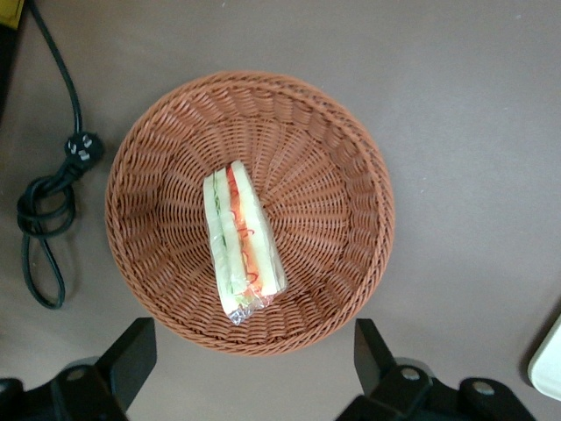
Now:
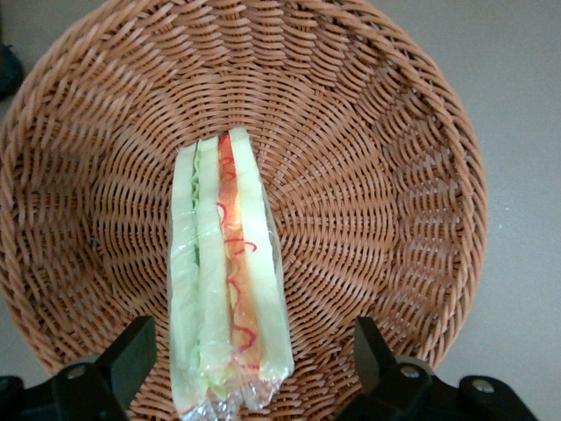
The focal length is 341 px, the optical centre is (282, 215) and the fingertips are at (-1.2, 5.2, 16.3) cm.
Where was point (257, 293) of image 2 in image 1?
[256, 255]
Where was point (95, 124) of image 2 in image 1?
[152, 171]
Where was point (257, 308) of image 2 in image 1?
[257, 262]
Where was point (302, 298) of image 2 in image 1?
[295, 256]
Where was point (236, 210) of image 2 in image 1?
[240, 213]
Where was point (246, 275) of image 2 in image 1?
[250, 247]
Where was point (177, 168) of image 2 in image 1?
[205, 193]
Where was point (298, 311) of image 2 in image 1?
[294, 265]
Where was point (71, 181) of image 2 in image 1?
[144, 207]
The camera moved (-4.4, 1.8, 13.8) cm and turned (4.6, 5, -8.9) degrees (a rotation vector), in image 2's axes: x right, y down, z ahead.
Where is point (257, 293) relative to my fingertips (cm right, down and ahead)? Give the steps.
Same point in image 1: (256, 255)
Lens distortion: small
Without the rotation = (256, 255) rotated by (-4.6, -5, 8.9) degrees = (217, 277)
Shift in x = 217 − 257 = -40 px
Pixels from centre = 217 − 282 = -65 px
Depth = (focal length × move right − pixels from centre × move ahead) / shift = (341 × (-4.4) − (-65) × 13.8) / (-40) = (-1500.4 − (-897)) / (-40) = -603.4 / (-40) = 15.1 cm
Right of the camera = (x − centre x) × depth / focal length = (257 − 282) × 15.1 / 341 = -1.1 cm
Down from the camera = (y − centre y) × depth / focal length = (293 − 215) × 15.1 / 341 = 3.5 cm
From the fingertips = (right, down, depth) − fingertips = (-1.1, 3.5, 15.1) − (-1.2, 5.2, 16.3) = (0.1, -1.7, -1.2) cm
Would closing now pinch that exact spot? no
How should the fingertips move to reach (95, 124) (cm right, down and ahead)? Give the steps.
Same point in image 1: (152, 171)
Lens distortion: small
Without the rotation = (152, 171) rotated by (-4.6, -5, 8.9) degrees = (125, 175)
Shift in y = 175 − 124 = 51 px
Pixels from centre = 175 − 215 = -40 px
Depth = (focal length × move down − pixels from centre × move ahead) / shift = (341 × 1.8 − (-40) × 13.8) / 51 = (613.8 − (-552)) / 51 = 1165.8 / 51 = 22.9 cm
Right of the camera ≈ -12.7 cm
Down from the camera ≈ -6.2 cm
From the fingertips = (right, down, depth) − fingertips = (-12.7, -6.2, 22.9) − (-1.2, 5.2, 16.3) = (-11.5, -11.4, 6.6) cm
Would closing now pinch that exact spot? no
